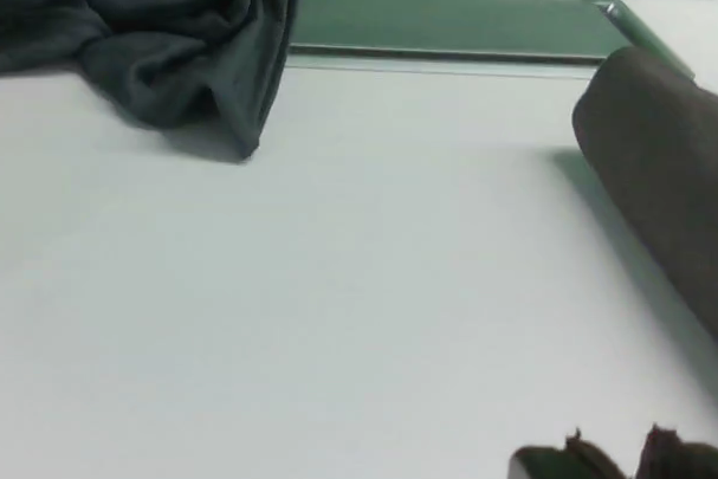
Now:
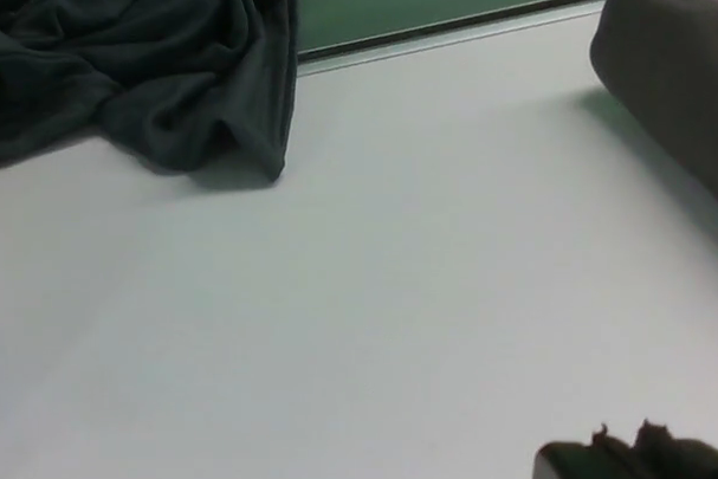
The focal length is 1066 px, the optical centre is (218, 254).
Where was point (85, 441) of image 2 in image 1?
[9, 364]
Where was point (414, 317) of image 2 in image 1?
[359, 319]
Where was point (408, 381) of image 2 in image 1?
[343, 377]
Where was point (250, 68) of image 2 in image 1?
[243, 45]
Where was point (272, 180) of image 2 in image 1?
[243, 156]
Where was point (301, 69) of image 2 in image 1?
[290, 60]
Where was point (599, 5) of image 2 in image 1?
[587, 71]
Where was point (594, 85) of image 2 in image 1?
[569, 144]
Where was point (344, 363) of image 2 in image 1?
[283, 347]
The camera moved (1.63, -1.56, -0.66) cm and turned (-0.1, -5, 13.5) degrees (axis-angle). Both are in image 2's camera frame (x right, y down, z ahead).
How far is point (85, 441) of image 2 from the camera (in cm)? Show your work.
Same point in image 1: (9, 364)
Lens distortion: small
With the camera's turn undone = (9, 364) rotated by (0.1, 5, -13.5) degrees = (134, 395)
Shift in x = 134 − 85 = 49 px
Pixels from centre = 134 − 218 = -84 px
Depth = (focal length × move right − pixels from centre × move ahead) ÷ shift = (1066 × 1.63 − (-84) × (-0.66)) ÷ 49 = (1737.58 − 55.44) ÷ 49 = 1682.14 ÷ 49 = 34.3 cm
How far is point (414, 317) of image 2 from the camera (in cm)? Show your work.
Same point in image 1: (359, 319)
Lens distortion: small
With the camera's turn undone = (359, 319) rotated by (0.1, 5, -13.5) degrees = (465, 272)
Shift in x = 465 − 414 = 51 px
Pixels from centre = 465 − 218 = 247 px
Depth = (focal length × move right − pixels from centre × move ahead) ÷ shift = (1066 × 1.63 − 247 × (-0.66)) ÷ 51 = (1737.58 − (-163.02)) ÷ 51 = 1900.6 ÷ 51 = 37.3 cm
